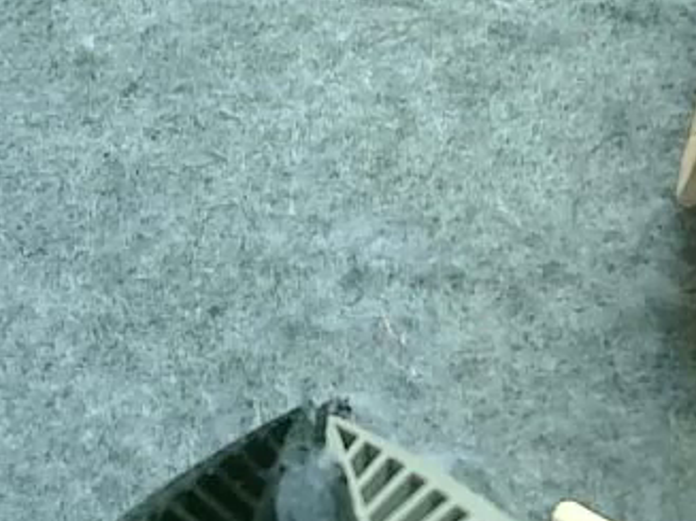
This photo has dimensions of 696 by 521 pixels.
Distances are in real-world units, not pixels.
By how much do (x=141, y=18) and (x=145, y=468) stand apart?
9.8 cm

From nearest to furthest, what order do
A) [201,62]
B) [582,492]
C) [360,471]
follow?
[360,471], [582,492], [201,62]

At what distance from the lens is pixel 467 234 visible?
170 mm

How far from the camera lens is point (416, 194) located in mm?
176

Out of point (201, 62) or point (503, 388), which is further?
point (201, 62)

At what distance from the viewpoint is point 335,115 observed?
7.37 inches

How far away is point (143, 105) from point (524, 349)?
0.094m

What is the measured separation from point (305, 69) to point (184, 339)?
0.059 meters

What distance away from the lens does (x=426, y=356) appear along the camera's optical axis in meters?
0.163

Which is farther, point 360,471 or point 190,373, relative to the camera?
point 190,373

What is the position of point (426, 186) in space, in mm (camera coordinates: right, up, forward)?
(14, 14, 176)

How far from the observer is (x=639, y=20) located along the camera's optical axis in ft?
0.592

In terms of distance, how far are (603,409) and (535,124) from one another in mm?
54

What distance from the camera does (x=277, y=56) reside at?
196mm

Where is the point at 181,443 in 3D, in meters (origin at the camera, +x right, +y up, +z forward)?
(-0.029, -0.032, 0.168)

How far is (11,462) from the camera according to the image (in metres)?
0.174

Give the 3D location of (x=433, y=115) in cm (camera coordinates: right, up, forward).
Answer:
(1.6, 2.7, 18.2)

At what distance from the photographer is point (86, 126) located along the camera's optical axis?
20.0cm

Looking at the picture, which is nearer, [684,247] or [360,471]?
[360,471]

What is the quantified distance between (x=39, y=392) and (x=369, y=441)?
0.079 meters

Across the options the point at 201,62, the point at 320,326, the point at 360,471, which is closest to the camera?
the point at 360,471

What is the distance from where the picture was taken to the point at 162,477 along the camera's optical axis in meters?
0.166

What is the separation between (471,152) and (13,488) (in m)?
0.103
